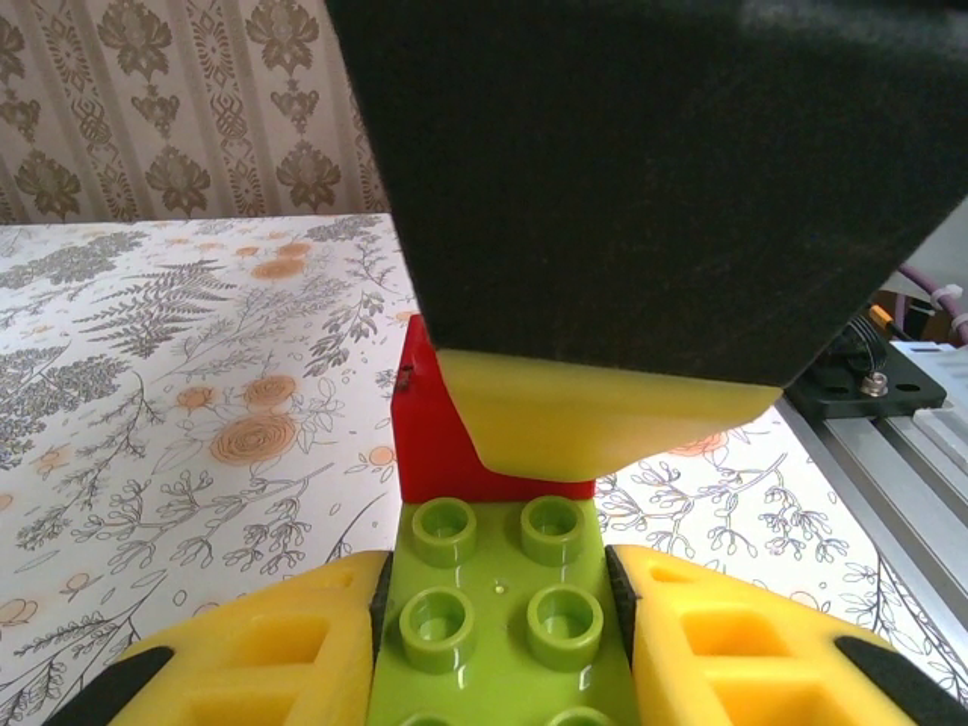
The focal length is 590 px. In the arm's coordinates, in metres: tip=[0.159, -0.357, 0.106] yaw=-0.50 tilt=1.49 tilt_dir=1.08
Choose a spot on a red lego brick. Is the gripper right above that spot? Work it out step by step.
Red lego brick: at (439, 460)
Spot straight below the gripper: (500, 579)
Gap right in the image ≈ -0.008 m
Gap up in the image ≈ 0.007 m
Image right, in the arm's axes = (cos(yaw), sin(yaw)) = (cos(-0.50), sin(-0.50)) = (0.878, -0.479)
Image up, in the arm's axes = (-sin(yaw), cos(yaw)) = (0.479, 0.878)
Move = gap right × image right + gap up × image up = -0.008 × (0.878, -0.479) + 0.007 × (0.479, 0.878) = (-0.004, 0.010) m
New position = tip + move = (0.159, -0.357) + (-0.004, 0.010) = (0.155, -0.347) m
Length of the move = √((-0.004)² + 0.010²) = 0.011 m
Lined up (within 0.02 m)? 0.011 < 0.02, so yes
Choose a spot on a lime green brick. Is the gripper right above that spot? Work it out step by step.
Lime green brick: at (472, 567)
Spot straight below the gripper: (500, 579)
Gap right in the image ≈ -0.004 m
Gap up in the image ≈ -0.006 m, after correcting for the viewing angle (in raw pixels, the point is above the landing spot)
Image right, in the arm's axes = (cos(yaw), sin(yaw)) = (cos(-0.50), sin(-0.50)) = (0.878, -0.479)
Image up, in the arm's axes = (-sin(yaw), cos(yaw)) = (0.479, 0.878)
Move = gap right × image right + gap up × image up = -0.004 × (0.878, -0.479) + (-0.006) × (0.479, 0.878) = (-0.006, -0.003) m
New position = tip + move = (0.159, -0.357) + (-0.006, -0.003) = (0.153, -0.360) m
Length of the move = √((-0.006)² + (-0.003)²) = 0.007 m
Lined up (within 0.02 m)? 0.007 < 0.02, so yes
